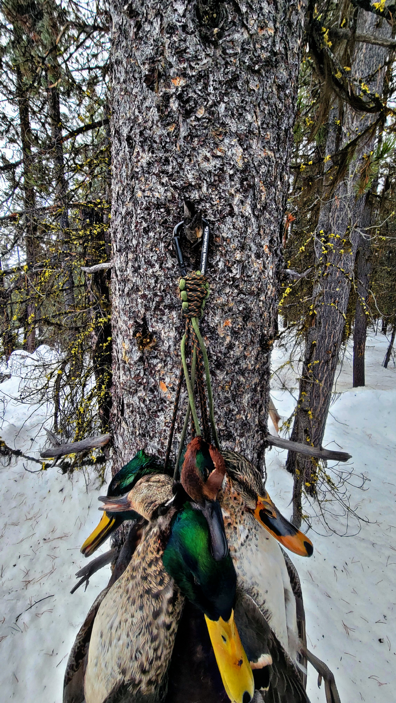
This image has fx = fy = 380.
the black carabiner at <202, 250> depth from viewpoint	38 centimeters
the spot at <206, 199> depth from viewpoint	40 centimeters
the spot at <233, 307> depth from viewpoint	42 centimeters
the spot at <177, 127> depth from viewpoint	39 centimeters
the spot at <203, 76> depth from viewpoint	38 centimeters
